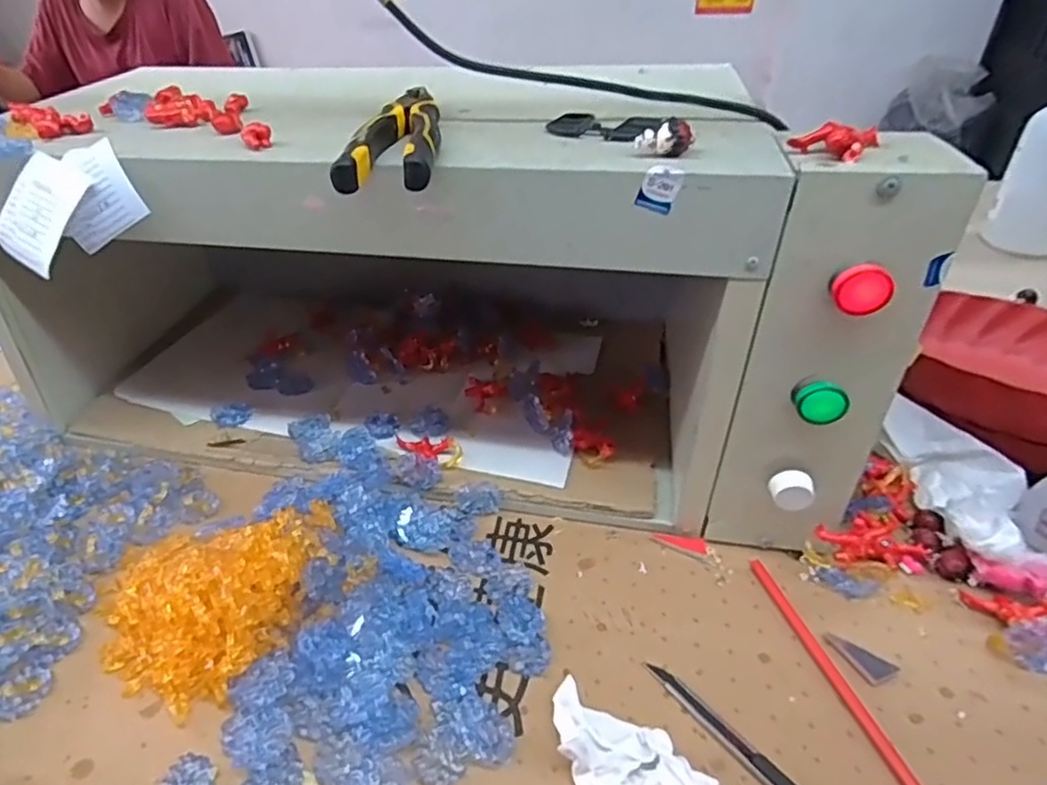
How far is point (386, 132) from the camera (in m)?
0.395
